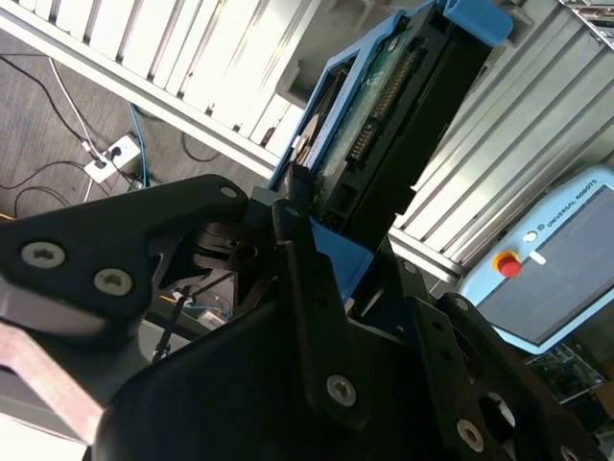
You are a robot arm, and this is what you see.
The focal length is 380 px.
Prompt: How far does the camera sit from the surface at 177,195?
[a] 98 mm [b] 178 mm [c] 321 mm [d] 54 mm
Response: [a]

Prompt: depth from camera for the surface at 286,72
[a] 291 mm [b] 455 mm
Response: [b]

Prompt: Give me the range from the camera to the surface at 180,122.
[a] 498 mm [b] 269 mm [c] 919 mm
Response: [a]

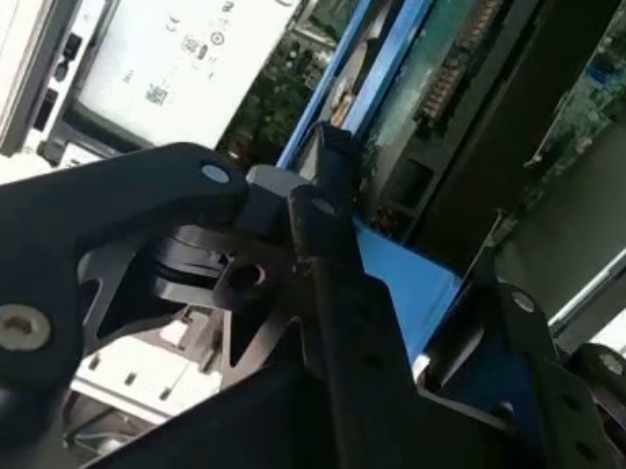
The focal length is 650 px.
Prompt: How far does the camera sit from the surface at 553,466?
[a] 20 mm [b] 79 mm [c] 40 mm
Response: [b]

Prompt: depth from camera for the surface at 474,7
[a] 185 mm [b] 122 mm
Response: [b]

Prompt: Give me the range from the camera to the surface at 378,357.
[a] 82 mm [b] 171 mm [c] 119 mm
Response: [a]

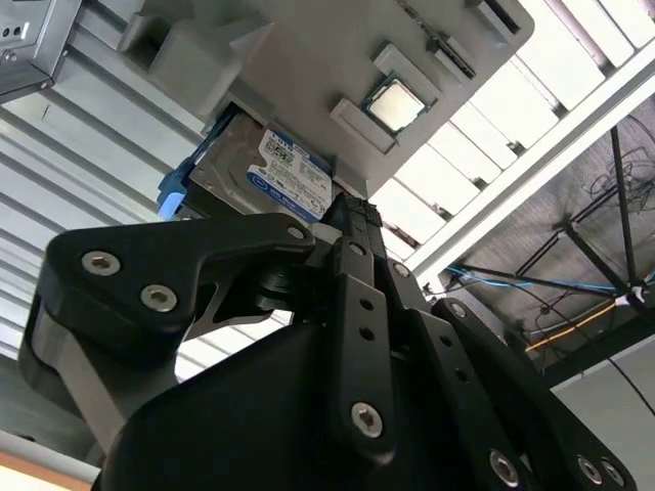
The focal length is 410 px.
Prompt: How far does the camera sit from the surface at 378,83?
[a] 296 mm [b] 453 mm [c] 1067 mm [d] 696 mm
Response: [a]

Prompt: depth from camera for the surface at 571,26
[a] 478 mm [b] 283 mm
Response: [b]

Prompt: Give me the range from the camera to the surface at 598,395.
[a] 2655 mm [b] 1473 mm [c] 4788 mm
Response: [b]

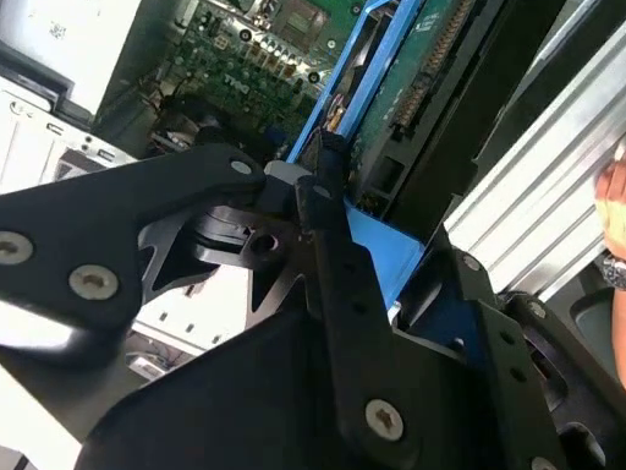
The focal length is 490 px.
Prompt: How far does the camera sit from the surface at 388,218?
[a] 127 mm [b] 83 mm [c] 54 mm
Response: [a]

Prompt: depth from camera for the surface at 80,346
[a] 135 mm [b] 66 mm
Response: [b]

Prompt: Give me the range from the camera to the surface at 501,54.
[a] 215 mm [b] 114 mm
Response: [b]

